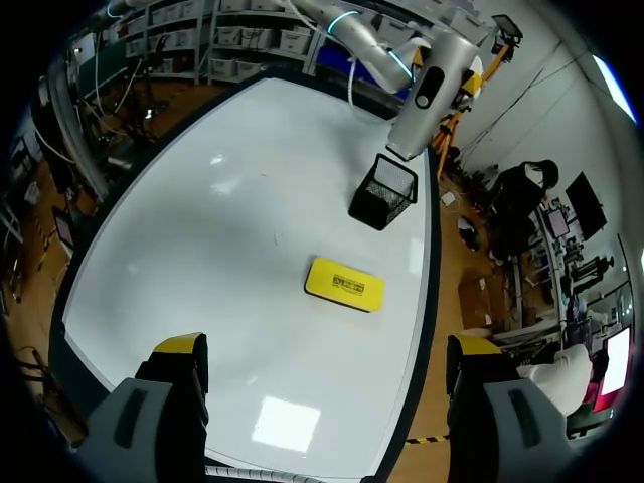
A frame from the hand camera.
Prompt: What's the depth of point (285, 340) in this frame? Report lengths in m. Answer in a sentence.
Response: From the viewpoint of this photo, point (285, 340) is 0.252m away.

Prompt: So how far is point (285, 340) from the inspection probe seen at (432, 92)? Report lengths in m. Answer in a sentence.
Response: As the crow flies, point (285, 340) to the inspection probe seen at (432, 92) is 0.349m.

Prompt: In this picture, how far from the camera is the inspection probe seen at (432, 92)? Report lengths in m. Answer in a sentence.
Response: In camera coordinates, the inspection probe seen at (432, 92) has a depth of 0.168m.

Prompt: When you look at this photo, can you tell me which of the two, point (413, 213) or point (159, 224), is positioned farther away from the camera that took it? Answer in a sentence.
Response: Measured from the camera, the farther of point (413, 213) and point (159, 224) is point (413, 213).

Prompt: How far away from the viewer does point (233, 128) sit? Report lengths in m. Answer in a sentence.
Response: The image puts point (233, 128) at a depth of 0.383m.

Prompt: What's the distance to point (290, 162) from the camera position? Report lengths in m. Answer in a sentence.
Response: Along the camera's viewing axis, point (290, 162) is 0.381m out.

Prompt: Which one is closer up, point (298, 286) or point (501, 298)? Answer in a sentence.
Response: Comparing how far point (298, 286) and point (501, 298) are from the camera, the nearer is point (298, 286).

